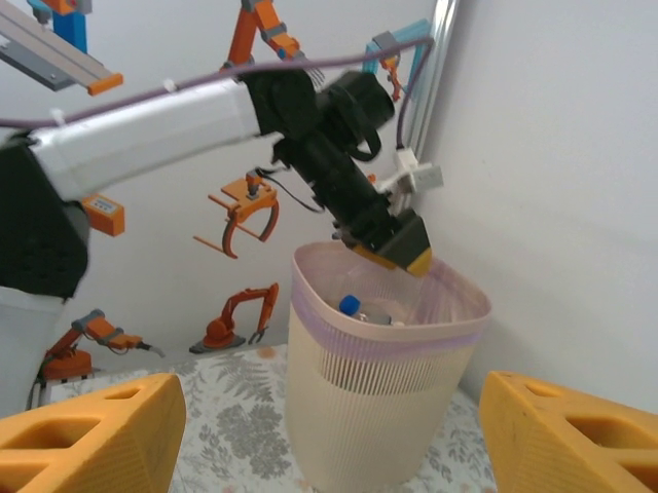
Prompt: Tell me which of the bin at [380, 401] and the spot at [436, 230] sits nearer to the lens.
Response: bin at [380, 401]

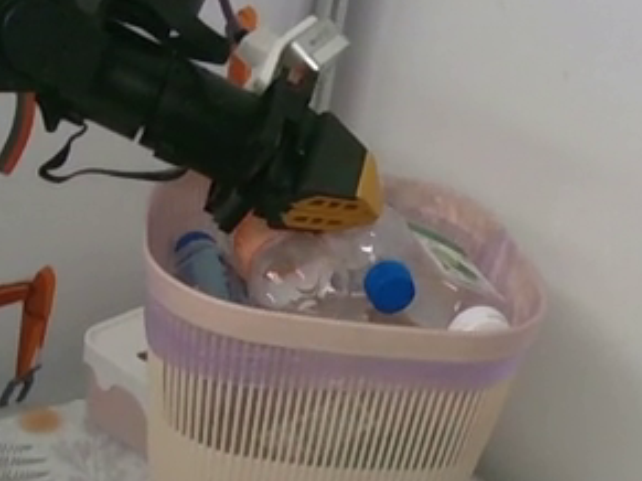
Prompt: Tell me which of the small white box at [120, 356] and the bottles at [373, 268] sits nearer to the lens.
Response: bottles

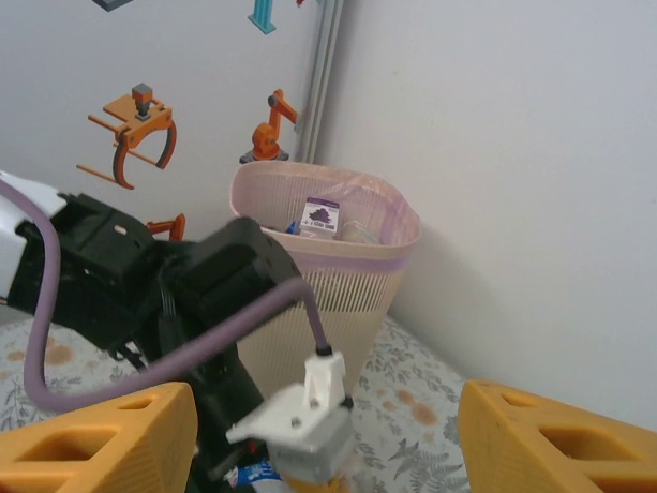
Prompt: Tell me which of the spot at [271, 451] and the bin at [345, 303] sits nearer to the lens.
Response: spot at [271, 451]

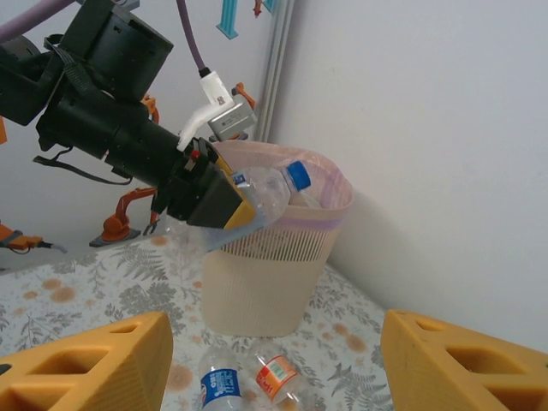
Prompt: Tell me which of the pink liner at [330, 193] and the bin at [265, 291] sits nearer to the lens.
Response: bin

